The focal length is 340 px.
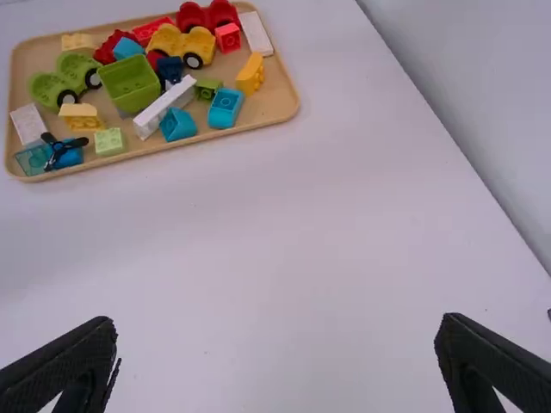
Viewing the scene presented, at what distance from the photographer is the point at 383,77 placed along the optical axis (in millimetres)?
500

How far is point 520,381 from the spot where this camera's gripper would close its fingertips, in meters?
0.055

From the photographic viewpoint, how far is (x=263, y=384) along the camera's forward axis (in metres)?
0.313

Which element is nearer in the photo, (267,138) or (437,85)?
(267,138)

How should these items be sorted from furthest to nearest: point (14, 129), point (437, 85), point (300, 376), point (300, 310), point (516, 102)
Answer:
point (437, 85) > point (14, 129) > point (516, 102) > point (300, 310) > point (300, 376)

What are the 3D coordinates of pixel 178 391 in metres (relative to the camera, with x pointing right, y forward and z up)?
(-0.090, 0.309, -0.168)

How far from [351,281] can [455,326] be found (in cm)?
27.8

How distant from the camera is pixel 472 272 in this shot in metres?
0.365

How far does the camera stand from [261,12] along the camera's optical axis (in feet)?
1.859

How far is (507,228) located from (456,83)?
7.97 inches

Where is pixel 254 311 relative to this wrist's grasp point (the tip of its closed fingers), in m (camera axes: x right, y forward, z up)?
(-0.023, 0.248, -0.068)

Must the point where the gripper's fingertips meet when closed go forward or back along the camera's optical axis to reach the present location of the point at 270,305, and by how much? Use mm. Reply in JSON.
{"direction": "forward", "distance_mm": 251}

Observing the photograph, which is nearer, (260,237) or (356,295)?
(356,295)

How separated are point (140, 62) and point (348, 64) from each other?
297 millimetres

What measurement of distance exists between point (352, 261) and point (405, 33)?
1.259 ft

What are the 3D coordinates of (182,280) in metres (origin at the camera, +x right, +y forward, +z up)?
(-0.099, 0.357, -0.074)

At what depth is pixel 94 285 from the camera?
1.160 ft

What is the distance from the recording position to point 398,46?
0.547 metres

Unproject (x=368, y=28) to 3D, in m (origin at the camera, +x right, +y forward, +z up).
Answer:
(0.152, 0.552, 0.300)

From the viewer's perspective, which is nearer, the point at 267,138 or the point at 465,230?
the point at 465,230

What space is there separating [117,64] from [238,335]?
0.367m

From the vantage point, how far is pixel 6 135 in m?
0.424

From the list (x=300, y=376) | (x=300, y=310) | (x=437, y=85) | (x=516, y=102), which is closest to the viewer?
(x=300, y=376)

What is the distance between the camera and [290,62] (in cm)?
51.2

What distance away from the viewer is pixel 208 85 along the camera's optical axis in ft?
1.448

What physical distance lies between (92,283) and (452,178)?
1.431 feet

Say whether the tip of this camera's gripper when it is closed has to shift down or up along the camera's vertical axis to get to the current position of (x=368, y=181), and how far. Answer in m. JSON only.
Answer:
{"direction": "up", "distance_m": 0.070}
